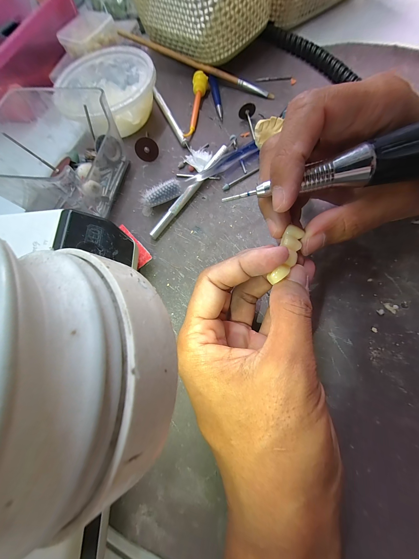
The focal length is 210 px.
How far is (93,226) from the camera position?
132 millimetres

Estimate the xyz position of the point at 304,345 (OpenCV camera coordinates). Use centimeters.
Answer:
(4.0, 2.8, 8.9)

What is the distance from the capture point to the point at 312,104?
0.291 ft

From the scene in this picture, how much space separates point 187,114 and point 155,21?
4.86 inches

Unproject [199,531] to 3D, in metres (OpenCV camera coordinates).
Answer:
(-0.006, 0.147, 0.124)

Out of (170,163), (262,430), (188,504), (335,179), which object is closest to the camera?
(262,430)

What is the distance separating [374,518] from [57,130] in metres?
0.388

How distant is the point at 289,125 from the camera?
0.094 meters

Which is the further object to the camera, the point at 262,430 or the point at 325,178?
the point at 325,178

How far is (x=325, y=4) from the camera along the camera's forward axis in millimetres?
270

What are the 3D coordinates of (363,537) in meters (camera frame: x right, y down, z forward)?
(0.085, 0.142, 0.117)

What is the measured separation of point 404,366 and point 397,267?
7.3 centimetres

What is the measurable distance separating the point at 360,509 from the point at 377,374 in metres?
0.075

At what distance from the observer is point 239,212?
0.193 metres

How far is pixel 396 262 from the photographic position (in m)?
0.164

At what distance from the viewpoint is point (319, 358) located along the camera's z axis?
0.148 m

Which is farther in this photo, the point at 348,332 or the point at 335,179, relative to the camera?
the point at 348,332

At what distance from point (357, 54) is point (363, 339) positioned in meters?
0.312

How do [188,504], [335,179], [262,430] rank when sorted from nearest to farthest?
1. [262,430]
2. [335,179]
3. [188,504]

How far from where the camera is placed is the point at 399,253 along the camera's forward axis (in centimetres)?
16.5

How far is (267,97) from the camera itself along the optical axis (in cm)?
23.8

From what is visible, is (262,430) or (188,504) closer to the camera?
(262,430)

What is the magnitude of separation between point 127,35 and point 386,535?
50.3 centimetres
